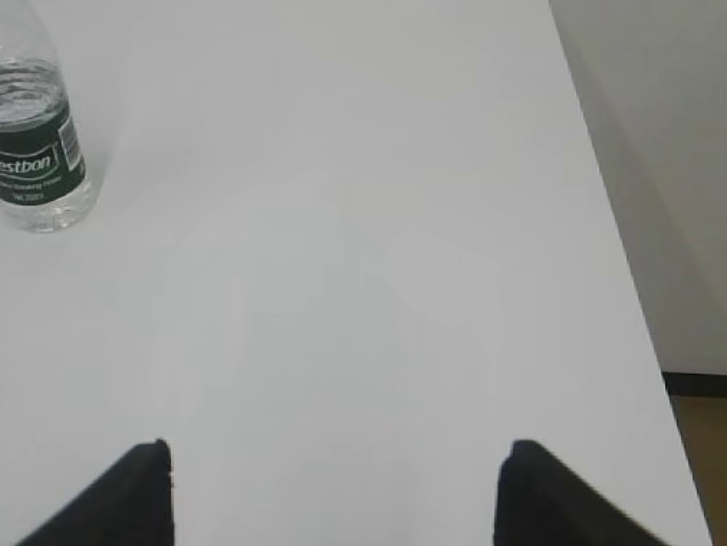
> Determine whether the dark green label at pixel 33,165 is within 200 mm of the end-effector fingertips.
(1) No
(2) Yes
1
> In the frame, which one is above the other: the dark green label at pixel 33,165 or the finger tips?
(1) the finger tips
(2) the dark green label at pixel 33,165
2
